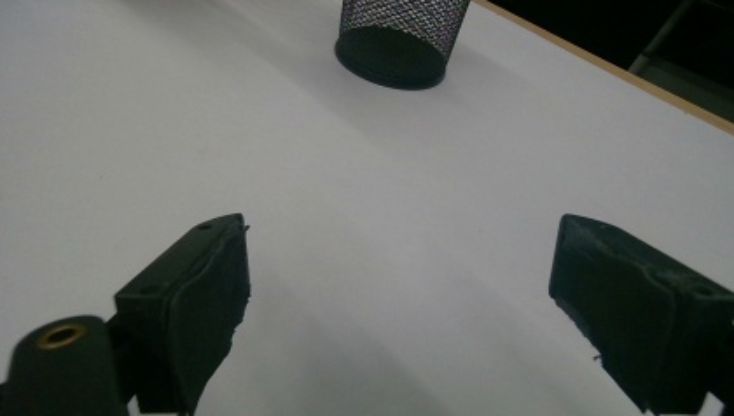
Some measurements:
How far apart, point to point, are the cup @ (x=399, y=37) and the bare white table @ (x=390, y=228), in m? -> That's roughly 0.132 m.
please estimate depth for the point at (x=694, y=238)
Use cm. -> It's about 20.7 cm away.
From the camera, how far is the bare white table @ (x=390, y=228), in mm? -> Approximately 170 mm.
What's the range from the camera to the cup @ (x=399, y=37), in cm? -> Looks like 23.4 cm.
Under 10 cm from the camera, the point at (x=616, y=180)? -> no
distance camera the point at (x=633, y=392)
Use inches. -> I'd estimate 2.8 in.
